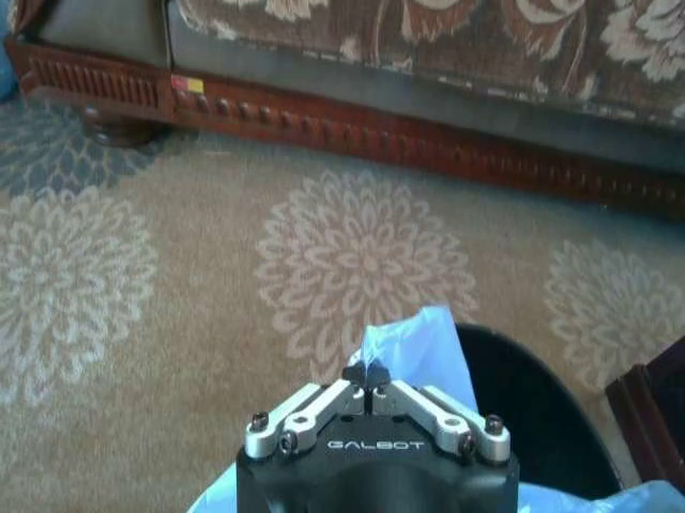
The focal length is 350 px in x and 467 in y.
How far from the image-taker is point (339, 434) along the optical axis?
13.3cm

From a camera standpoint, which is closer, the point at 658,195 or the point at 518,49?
the point at 518,49

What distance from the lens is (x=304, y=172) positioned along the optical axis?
0.81 meters

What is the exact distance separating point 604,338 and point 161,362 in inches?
33.01

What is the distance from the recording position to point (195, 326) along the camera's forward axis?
56.3 cm

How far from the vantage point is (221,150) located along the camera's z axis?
2.602ft

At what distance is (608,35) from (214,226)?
0.71 metres

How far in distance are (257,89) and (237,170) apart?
163 millimetres

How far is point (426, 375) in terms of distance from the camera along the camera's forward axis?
19.9 cm

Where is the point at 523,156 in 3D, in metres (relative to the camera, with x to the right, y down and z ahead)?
(0.378, -0.167, 0.753)

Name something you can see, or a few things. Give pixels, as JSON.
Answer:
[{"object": "bag", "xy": [412, 340]}]

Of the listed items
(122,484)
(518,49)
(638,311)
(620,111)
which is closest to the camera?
(122,484)

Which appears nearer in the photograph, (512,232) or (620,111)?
(620,111)

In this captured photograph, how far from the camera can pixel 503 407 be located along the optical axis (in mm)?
360

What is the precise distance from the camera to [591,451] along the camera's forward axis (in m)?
0.30

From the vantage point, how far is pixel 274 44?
53.5 centimetres

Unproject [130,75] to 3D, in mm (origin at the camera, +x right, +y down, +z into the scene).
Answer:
(-394, -249, 624)

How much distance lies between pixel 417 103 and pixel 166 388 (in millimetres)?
576
